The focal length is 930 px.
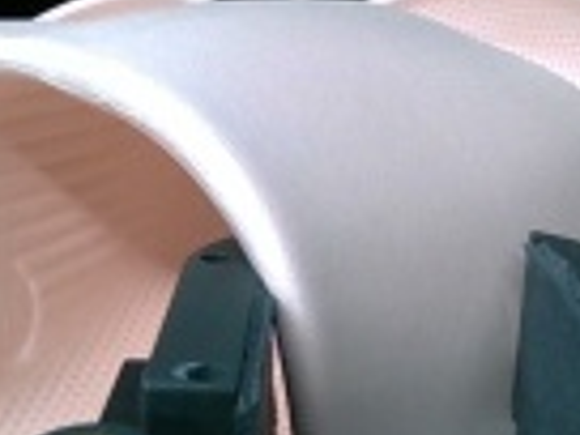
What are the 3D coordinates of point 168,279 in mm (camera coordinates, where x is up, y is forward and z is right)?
(-11, 172, -22)

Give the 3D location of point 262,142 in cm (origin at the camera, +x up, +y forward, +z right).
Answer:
(0.7, 8.8, -0.3)

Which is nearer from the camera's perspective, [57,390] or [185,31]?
[185,31]

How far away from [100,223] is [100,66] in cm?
7.1

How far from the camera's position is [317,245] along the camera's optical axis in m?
0.084

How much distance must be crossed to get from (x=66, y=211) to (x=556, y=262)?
90mm

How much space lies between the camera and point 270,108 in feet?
0.302

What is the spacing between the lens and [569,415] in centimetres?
8.3

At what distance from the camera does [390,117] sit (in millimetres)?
100

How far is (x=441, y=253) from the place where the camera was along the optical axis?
0.307ft

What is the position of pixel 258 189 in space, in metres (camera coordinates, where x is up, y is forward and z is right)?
(0.002, 0.084, -0.003)

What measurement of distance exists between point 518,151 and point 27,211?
81 millimetres

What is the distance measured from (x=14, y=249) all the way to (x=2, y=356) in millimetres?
17

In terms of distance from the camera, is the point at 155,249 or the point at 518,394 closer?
the point at 518,394

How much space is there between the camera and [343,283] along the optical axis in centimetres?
8.5

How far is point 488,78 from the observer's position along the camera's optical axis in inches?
4.82

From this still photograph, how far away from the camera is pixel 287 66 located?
3.93 inches

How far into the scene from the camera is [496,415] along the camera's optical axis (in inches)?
3.76

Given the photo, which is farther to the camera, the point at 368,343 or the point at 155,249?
the point at 155,249

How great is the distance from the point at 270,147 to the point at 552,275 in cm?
3.0

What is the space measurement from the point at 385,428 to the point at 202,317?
0.069ft
